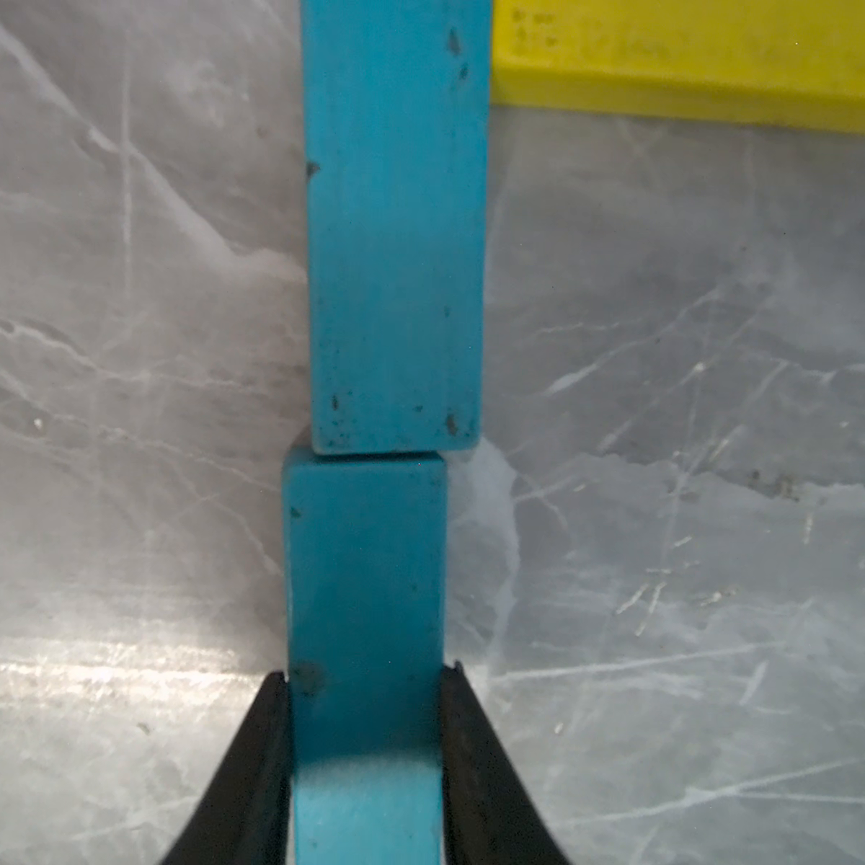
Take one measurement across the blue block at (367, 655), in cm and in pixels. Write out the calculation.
Actual size ≈ 2.8 cm
Endpoints: (288, 655), (442, 655)
Size in pixels = 442 − 288 = 154 px
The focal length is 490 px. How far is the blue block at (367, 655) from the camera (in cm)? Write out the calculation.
Depth = focal length × actual size ÷ size in pixels = 490 × 2.8 ÷ 154 = 8.9 cm
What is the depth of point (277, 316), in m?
0.093
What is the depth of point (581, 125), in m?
0.093
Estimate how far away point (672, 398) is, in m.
0.103
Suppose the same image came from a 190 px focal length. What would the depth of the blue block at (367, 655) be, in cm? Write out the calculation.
Depth = focal length × actual size ÷ size in pixels = 190 × 2.8 ÷ 154 = 3.5 cm
